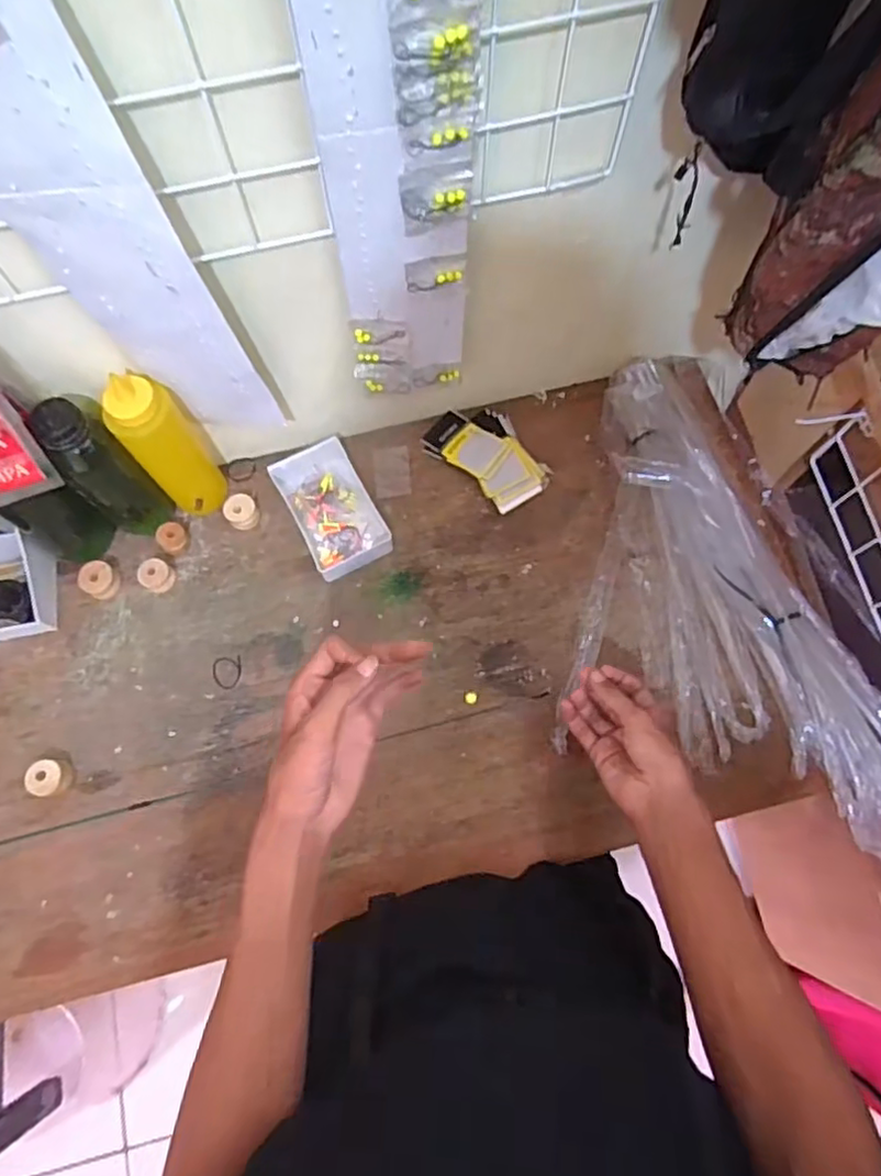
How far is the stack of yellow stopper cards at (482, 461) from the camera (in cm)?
73.5
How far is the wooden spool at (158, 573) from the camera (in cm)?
69.9
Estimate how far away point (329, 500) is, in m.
0.70
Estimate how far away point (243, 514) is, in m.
0.71
